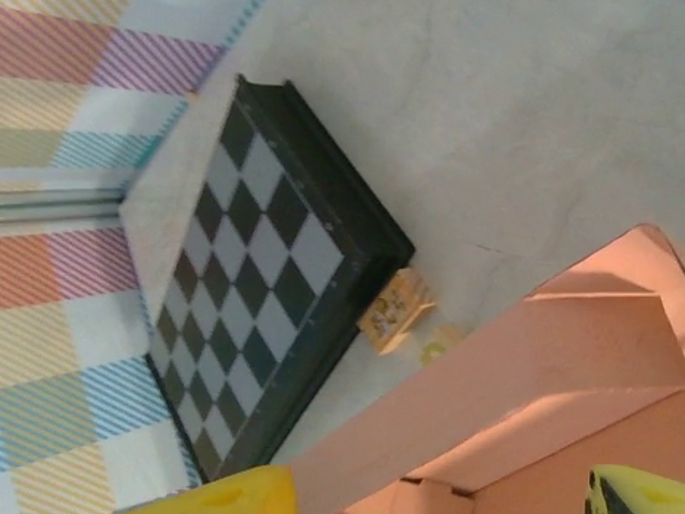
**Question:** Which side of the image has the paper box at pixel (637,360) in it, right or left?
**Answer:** right

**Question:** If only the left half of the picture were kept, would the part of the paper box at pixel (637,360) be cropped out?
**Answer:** yes

